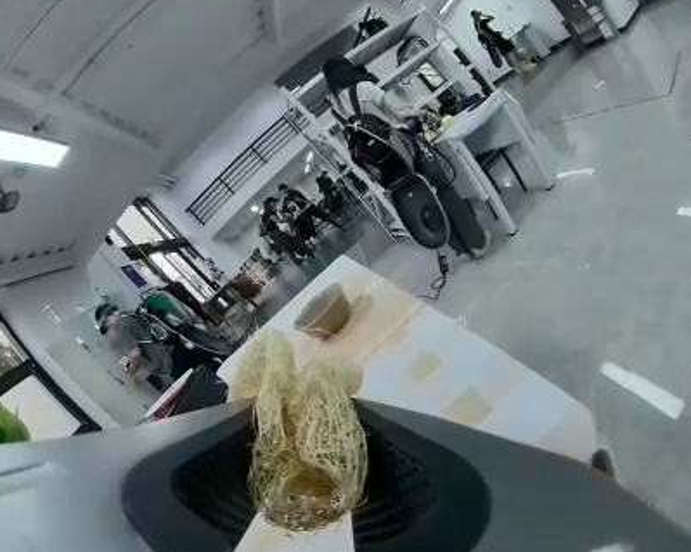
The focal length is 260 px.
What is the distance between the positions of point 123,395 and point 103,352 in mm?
452

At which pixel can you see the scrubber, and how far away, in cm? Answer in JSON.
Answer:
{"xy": [300, 442], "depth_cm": 7.6}

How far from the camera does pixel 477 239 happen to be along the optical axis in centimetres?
162.3

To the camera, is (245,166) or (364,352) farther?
(245,166)

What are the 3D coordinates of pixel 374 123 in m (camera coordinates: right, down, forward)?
(0.162, -0.769, 1.218)

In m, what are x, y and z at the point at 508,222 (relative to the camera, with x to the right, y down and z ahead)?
(1.048, -0.338, 1.547)

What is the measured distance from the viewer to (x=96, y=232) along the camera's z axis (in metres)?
2.397

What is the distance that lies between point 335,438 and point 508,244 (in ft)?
5.956

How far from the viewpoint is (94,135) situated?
1519mm

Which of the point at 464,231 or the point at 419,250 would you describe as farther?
the point at 419,250

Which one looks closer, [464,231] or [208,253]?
[464,231]

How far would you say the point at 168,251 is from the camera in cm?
389.6

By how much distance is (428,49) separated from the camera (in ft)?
7.410

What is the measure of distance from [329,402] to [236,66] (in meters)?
3.504

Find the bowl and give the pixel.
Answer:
(326, 308)

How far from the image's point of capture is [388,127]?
1.229 metres

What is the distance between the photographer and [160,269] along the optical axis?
12.492 ft

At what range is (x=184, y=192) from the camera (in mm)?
4089

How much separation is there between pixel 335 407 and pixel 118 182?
3.609 metres
